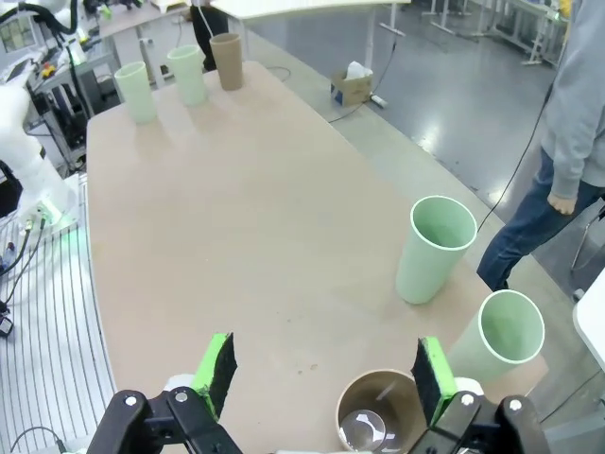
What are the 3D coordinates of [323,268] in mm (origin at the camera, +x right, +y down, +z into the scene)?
(47, 48, 536)

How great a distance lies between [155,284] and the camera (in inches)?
22.85

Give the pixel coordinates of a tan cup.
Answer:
(383,416)

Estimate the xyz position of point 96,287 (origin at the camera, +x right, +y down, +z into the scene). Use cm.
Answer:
(-38.5, 9.7, 59.5)

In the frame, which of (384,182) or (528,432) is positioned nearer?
(528,432)

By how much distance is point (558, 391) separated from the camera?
3.319 ft

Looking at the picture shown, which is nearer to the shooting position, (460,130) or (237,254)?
(237,254)

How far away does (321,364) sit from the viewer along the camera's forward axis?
17.45 inches

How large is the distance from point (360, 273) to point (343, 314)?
0.07 m

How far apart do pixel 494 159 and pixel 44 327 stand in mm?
2276

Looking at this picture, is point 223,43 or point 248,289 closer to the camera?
point 248,289

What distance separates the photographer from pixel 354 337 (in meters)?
0.46

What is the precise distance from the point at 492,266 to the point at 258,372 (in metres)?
1.04

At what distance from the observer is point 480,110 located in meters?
2.11

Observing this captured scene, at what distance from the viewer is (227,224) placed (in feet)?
2.07

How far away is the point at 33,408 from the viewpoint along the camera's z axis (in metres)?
0.58

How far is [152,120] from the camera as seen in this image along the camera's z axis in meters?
0.96

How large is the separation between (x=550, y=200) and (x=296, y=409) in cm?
79.8
